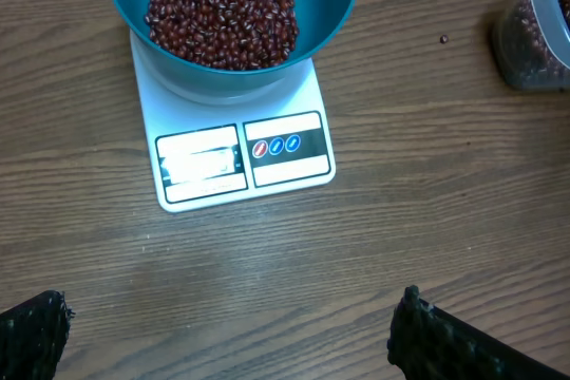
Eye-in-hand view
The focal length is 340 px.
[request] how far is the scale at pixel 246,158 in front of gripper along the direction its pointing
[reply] around 0.20 meters
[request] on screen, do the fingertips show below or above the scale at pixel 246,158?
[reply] below
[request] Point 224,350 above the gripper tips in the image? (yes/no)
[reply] no
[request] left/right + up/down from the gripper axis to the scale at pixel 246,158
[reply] right by 0.01 meters, down by 0.03 meters
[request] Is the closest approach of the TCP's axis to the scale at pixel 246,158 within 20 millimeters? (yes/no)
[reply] no
